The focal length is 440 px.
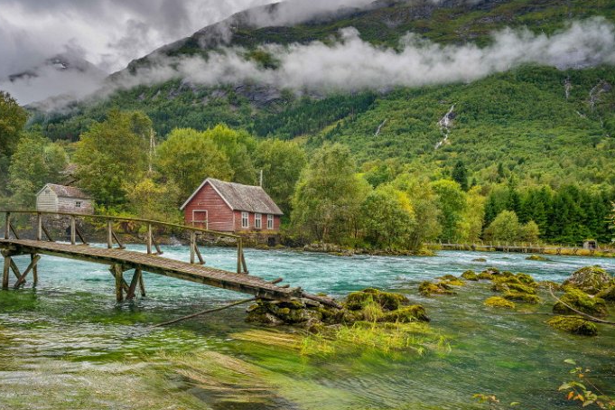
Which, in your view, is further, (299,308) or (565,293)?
(565,293)

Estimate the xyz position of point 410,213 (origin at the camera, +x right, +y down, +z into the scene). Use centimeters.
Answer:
(1288, 109, 5521)

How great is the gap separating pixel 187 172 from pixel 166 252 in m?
28.2

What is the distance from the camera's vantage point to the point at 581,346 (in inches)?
462

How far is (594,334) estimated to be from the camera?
13.1 metres

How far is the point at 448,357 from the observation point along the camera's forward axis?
401 inches

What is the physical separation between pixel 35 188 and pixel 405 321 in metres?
59.5

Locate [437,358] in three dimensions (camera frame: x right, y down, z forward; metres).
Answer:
(2.96, 3.51, 10.00)

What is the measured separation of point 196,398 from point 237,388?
0.75 meters

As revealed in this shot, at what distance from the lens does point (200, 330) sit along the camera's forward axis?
11807 millimetres

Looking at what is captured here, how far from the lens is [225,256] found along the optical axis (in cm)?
3994

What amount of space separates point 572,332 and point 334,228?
133 feet

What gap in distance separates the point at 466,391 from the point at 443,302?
1041 cm

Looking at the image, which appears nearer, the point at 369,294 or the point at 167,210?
the point at 369,294

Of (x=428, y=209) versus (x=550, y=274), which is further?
(x=428, y=209)

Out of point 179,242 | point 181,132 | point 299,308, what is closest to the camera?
point 299,308

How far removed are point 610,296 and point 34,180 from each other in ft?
208

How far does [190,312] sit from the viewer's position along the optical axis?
14773 mm

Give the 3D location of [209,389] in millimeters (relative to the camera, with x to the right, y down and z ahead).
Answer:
(-1599, 3028, 7158)

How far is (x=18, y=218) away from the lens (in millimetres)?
55560

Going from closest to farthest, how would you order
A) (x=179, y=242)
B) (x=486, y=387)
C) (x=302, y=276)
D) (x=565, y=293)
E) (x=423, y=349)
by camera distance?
1. (x=486, y=387)
2. (x=423, y=349)
3. (x=565, y=293)
4. (x=302, y=276)
5. (x=179, y=242)

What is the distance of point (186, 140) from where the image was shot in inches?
2664

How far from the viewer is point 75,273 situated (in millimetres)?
24022
